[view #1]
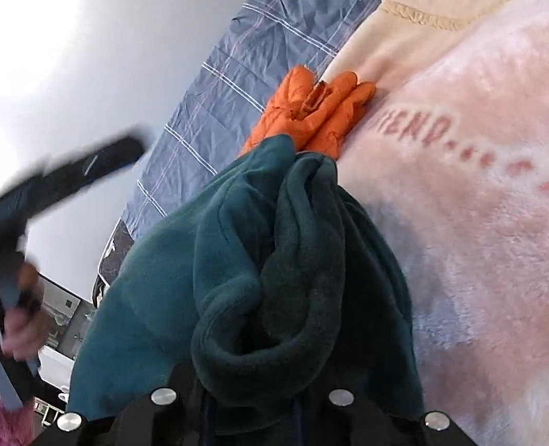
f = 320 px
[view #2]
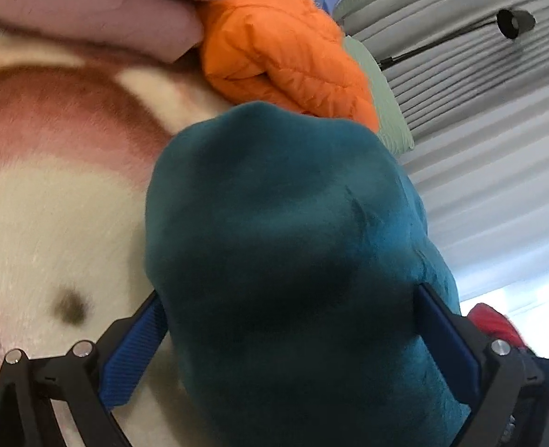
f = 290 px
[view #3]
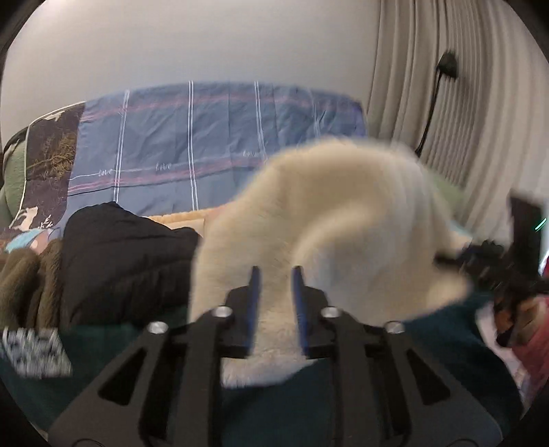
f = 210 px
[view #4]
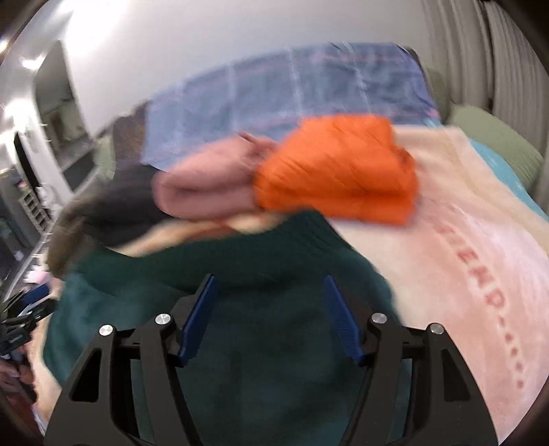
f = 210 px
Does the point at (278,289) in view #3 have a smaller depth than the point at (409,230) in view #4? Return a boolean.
true
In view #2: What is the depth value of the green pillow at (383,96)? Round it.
95 cm
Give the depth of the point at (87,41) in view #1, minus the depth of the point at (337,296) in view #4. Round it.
106 cm
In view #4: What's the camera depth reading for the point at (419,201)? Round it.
32 cm
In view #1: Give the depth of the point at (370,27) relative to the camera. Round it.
57 cm
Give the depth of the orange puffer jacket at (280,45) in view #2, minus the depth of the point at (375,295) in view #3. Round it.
5 cm
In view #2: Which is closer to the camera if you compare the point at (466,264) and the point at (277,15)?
the point at (277,15)
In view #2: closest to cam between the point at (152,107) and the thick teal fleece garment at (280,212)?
the thick teal fleece garment at (280,212)
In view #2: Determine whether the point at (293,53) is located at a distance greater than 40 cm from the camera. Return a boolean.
false
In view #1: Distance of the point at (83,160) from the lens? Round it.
15 cm
